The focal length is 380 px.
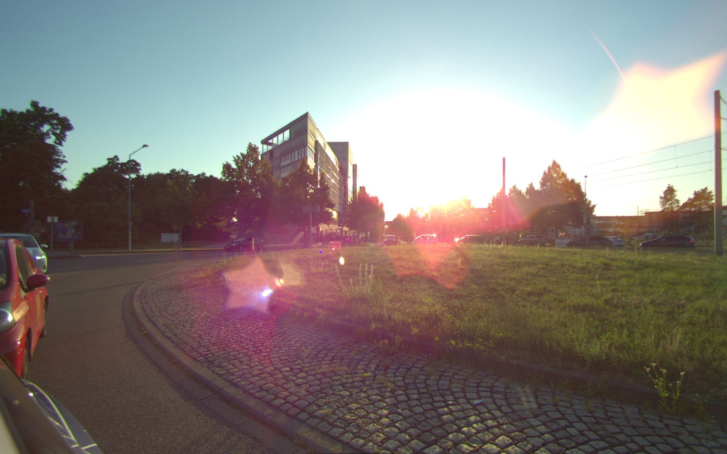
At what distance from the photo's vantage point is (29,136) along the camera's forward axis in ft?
137

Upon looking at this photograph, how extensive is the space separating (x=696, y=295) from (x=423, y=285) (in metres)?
4.86

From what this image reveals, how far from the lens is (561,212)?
65.5 metres

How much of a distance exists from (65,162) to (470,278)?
2689 inches

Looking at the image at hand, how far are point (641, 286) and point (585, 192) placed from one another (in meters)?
57.5

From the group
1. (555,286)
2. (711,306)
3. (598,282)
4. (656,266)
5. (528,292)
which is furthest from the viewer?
(656,266)

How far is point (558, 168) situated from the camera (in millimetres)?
68561

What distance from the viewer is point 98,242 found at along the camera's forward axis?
49.0 meters

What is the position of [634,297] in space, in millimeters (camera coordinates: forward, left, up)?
(6514, -4767, -1203)

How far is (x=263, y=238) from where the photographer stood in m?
75.9

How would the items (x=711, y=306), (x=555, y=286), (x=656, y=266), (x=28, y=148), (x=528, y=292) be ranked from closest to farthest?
(x=711, y=306), (x=528, y=292), (x=555, y=286), (x=656, y=266), (x=28, y=148)

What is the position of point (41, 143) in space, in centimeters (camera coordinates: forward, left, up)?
(4288, 3595, 902)

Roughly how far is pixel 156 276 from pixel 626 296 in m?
13.6

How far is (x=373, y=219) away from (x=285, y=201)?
29.0 meters

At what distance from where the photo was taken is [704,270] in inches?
396

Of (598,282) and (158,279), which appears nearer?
(598,282)

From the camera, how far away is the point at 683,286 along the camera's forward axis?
7.60 m

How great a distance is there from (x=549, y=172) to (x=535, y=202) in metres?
5.72

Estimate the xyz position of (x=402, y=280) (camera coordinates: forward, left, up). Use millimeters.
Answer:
(9465, -1117, -1328)

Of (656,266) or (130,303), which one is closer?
(130,303)

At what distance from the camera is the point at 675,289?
281 inches

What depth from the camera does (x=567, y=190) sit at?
66.3 metres
